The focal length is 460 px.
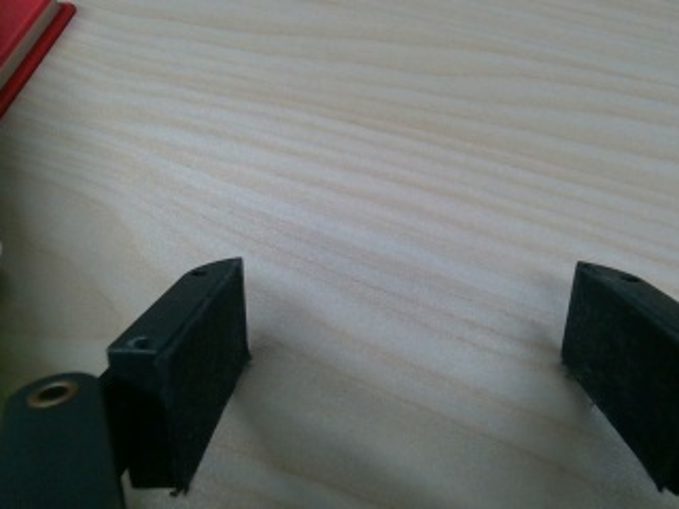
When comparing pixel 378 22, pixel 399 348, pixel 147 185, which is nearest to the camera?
pixel 399 348

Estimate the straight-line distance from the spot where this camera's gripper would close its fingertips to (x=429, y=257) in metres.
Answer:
0.01

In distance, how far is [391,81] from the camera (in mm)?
148

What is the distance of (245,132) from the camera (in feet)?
0.46

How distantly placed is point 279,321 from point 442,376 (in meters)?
0.04

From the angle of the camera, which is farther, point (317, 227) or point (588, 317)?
point (317, 227)

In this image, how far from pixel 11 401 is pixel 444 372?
0.08 meters

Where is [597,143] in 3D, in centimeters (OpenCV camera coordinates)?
(7.6, -3.3, 13.3)

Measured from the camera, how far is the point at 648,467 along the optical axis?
6.6 centimetres

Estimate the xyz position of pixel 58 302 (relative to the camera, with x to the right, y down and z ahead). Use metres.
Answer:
(-0.067, 0.011, 0.113)

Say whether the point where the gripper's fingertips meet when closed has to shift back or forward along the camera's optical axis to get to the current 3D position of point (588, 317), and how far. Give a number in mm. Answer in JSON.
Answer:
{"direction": "back", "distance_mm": 33}

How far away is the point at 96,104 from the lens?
0.482ft

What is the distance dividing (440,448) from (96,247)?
3.79 inches

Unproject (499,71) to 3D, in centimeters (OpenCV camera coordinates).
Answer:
(5.3, -6.1, 15.0)

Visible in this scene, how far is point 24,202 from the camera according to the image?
12.8 cm

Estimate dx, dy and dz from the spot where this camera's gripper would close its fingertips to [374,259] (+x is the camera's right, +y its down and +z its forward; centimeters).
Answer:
(-0.5, -0.5, 0.4)

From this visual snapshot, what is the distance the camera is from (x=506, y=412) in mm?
95

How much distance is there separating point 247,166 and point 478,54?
8.8cm

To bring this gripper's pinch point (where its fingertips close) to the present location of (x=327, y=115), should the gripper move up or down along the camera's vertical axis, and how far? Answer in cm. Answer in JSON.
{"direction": "up", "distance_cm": 4.9}

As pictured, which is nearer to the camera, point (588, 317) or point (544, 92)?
point (588, 317)

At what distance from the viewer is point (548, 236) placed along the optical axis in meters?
0.12

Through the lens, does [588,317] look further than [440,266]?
No

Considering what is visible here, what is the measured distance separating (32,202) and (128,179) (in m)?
0.03

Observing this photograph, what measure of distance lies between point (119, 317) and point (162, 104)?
7.1 centimetres

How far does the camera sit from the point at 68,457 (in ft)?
0.16

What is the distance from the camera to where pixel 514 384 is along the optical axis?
0.322 ft

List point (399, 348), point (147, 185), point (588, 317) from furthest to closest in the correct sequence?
point (147, 185) → point (399, 348) → point (588, 317)
